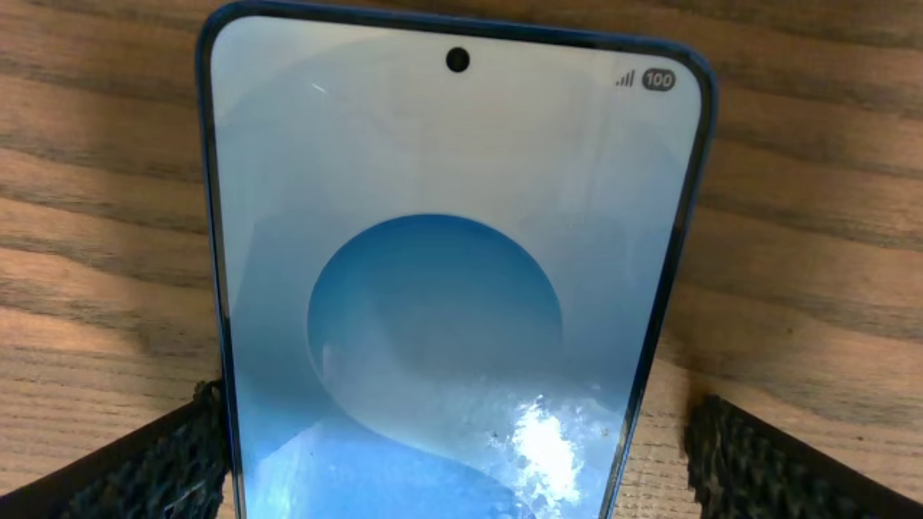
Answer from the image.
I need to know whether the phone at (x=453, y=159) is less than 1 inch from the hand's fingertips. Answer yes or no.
No.

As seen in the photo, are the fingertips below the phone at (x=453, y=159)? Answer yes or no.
Yes.

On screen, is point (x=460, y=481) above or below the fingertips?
Below.

